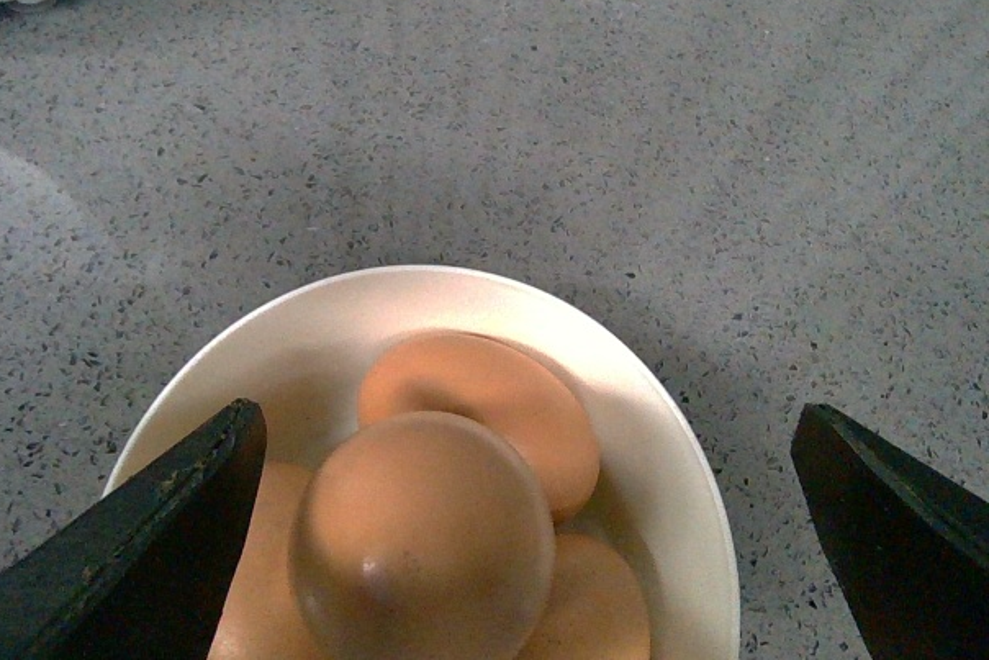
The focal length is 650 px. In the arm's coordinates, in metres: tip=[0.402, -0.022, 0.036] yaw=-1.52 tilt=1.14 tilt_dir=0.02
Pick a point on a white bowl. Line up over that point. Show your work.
White bowl: pixel (295, 356)
Going straight down, the gripper lands at: (517, 422)
Gap right in the picture ≈ -0.042 m
Gap up in the picture ≈ 0.027 m
Picture right, in the arm's axes = (cos(yaw), sin(yaw)) = (cos(-1.52), sin(-1.52)) = (0.051, -0.999)
Picture up, in the arm's axes = (-sin(yaw), cos(yaw)) = (0.999, 0.051)
Move = gap right × picture right + gap up × picture up = -0.042 × (0.051, -0.999) + 0.027 × (0.999, 0.051) = (0.025, 0.043) m
Target = tip + move = (0.402, -0.022) + (0.025, 0.043) = (0.427, 0.021) m
Distance to move = √(0.025² + 0.043²) = 0.050 m
Already lined up (within 0.02 m)? 0.050 ≥ 0.02, so no
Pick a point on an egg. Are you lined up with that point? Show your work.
Egg: pixel (423, 541)
Going straight down, the gripper lands at: (517, 422)
Gap right in the picture ≈ -0.013 m
Gap up in the picture ≈ -0.019 m
Picture right, in the arm's axes = (cos(yaw), sin(yaw)) = (cos(-1.52), sin(-1.52)) = (0.051, -0.999)
Picture up, in the arm's axes = (-sin(yaw), cos(yaw)) = (0.999, 0.051)
Move = gap right × picture right + gap up × picture up = -0.013 × (0.051, -0.999) + (-0.019) × (0.999, 0.051) = (-0.020, 0.012) m
Target = tip + move = (0.402, -0.022) + (-0.020, 0.012) = (0.382, -0.010) m
Distance to move = √((-0.020)² + 0.012²) = 0.023 m
Lined up (within 0.02 m)? 0.023 ≥ 0.02, so no
